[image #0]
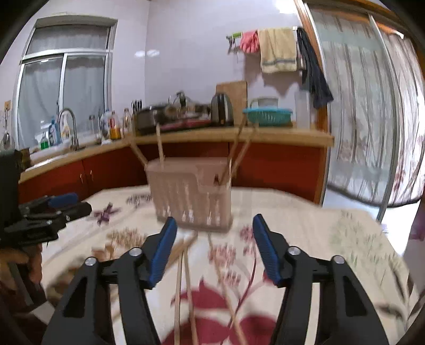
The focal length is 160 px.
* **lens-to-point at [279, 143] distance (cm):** 53.6
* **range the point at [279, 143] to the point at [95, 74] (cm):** 192.3
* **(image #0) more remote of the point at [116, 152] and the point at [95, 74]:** point at [95, 74]
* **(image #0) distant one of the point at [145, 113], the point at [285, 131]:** point at [145, 113]
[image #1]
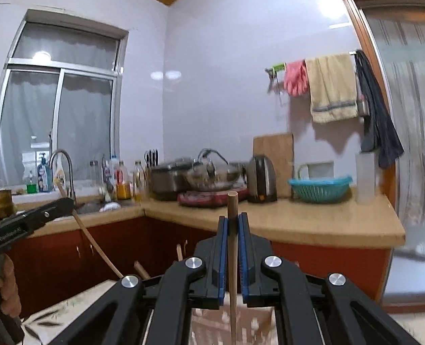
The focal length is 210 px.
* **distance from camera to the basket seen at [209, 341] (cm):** 26.7
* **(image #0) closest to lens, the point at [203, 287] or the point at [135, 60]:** point at [203, 287]
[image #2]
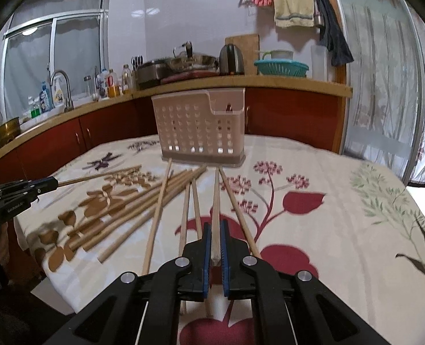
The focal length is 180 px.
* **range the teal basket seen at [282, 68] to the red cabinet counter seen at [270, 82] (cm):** 32.8
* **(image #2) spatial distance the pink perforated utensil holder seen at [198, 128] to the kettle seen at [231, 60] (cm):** 74.8
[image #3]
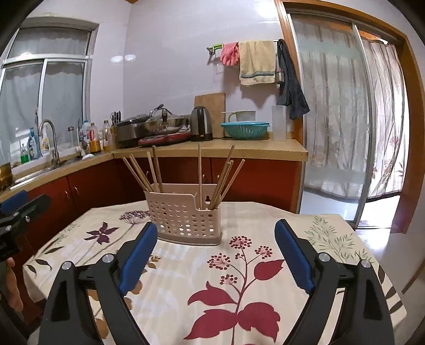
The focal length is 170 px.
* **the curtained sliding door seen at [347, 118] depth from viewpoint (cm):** 102.0
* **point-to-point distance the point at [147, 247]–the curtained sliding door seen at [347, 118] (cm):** 159.4
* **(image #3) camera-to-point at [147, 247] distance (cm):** 9.4
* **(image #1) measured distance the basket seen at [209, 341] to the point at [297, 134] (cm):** 106.3
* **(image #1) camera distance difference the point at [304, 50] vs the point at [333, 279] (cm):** 92.0
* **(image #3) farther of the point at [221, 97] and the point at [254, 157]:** point at [221, 97]
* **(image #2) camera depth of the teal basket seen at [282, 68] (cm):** 71.6
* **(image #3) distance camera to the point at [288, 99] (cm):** 91.1
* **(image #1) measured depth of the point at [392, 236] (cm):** 34.7
